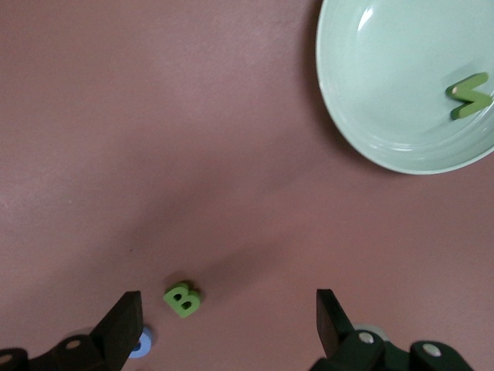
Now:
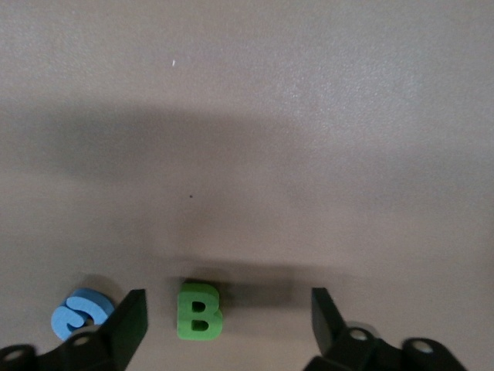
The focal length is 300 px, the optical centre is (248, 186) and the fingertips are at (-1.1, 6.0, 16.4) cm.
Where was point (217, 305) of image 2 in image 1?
[187, 290]
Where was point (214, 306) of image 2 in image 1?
[186, 293]
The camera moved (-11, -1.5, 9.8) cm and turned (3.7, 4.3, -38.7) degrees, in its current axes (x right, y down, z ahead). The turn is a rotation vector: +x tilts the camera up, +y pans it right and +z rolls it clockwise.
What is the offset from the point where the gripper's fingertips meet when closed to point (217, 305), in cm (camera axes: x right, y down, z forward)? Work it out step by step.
In image 1: (187, 290)
Lens distortion: small
With the camera's turn undone = (187, 290) rotated by (-3.7, -4.3, 38.7) degrees = (102, 242)
Parallax in x = 102 - 217 = -115 px
Pixels from centre = 102 - 248 = -146 px
Depth = (focal length × move right - pixels from centre × move ahead) / parallax = (300 × (-11) - (-146) × 9.8) / (-115) = (-3300 - (-1430.8)) / (-115) = -1869.2 / (-115) = 16.3 cm
Right of the camera = (x - centre x) × depth / focal length = (217 - 248) × 16.3 / 300 = -1.7 cm
Down from the camera = (y - centre y) × depth / focal length = (305 - 186) × 16.3 / 300 = 6.5 cm
From the fingertips = (right, down, depth) - fingertips = (-1.7, 6.5, 16.3) - (-1.1, 6.0, 16.4) = (-0.6, 0.5, -0.1) cm
Would closing now pinch that exact spot? yes
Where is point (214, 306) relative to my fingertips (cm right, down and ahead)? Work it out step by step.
In image 1: (186, 293)
Lens distortion: small
With the camera's turn undone = (186, 293) rotated by (-3.7, -4.3, 38.7) degrees = (99, 244)
Parallax in x = 99 - 214 = -115 px
Pixels from centre = 99 - 248 = -149 px
Depth = (focal length × move right - pixels from centre × move ahead) / parallax = (300 × (-11) - (-149) × 9.8) / (-115) = (-3300 - (-1460.2)) / (-115) = -1839.8 / (-115) = 16.0 cm
Right of the camera = (x - centre x) × depth / focal length = (214 - 248) × 16.0 / 300 = -1.8 cm
Down from the camera = (y - centre y) × depth / focal length = (306 - 186) × 16.0 / 300 = 6.4 cm
From the fingertips = (right, down, depth) - fingertips = (-1.8, 6.4, 16.0) - (-1.1, 6.0, 16.4) = (-0.7, 0.4, -0.4) cm
Would closing now pinch that exact spot? yes
